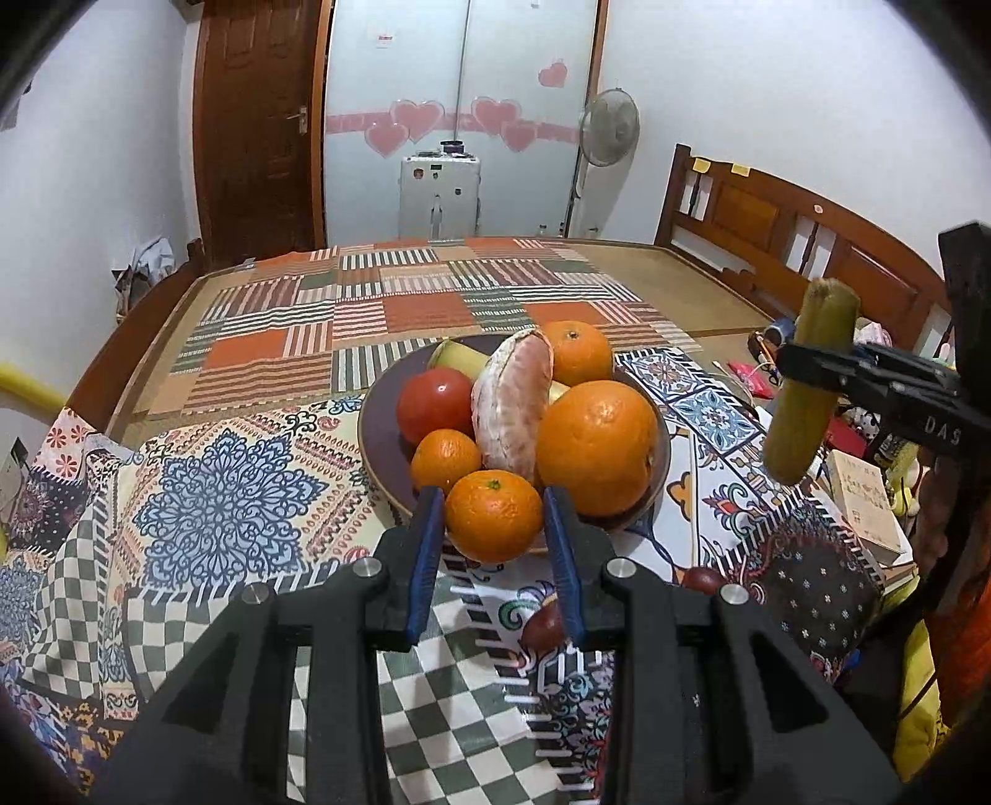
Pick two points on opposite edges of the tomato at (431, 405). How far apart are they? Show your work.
Actual size ≈ 4.3 cm
Edges: (395, 413), (470, 397)
Apparent size = √((470 − 395)² + (413 − 397)²) = 77 px
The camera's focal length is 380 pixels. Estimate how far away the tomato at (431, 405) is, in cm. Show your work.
Distance = focal length × actual size ÷ apparent size = 380 × 4.3 ÷ 77 = 21.2 cm
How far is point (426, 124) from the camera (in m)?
1.562
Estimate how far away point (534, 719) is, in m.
0.115
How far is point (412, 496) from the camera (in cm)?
18.5
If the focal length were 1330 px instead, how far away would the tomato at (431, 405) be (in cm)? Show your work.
Distance = focal length × actual size ÷ apparent size = 1330 × 4.3 ÷ 77 = 74.3 cm
